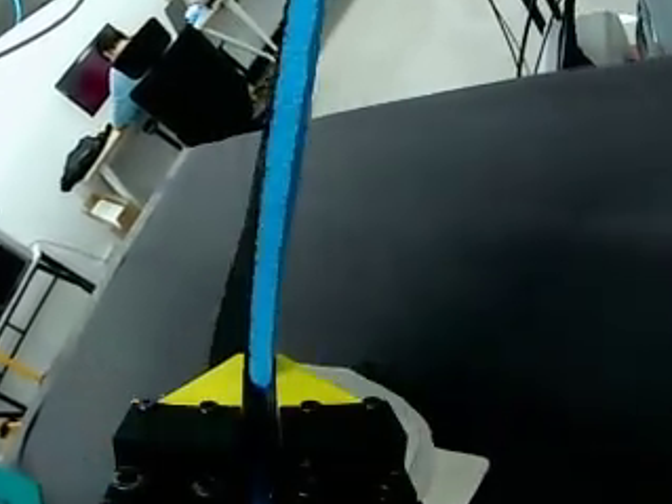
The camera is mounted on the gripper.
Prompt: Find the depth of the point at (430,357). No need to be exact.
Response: about 27 centimetres

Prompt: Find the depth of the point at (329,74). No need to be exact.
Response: about 253 centimetres

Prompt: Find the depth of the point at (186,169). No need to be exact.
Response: about 82 centimetres

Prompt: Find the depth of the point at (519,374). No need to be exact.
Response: about 22 centimetres

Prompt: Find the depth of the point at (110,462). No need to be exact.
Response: about 43 centimetres

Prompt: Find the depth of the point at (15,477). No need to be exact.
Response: about 50 centimetres

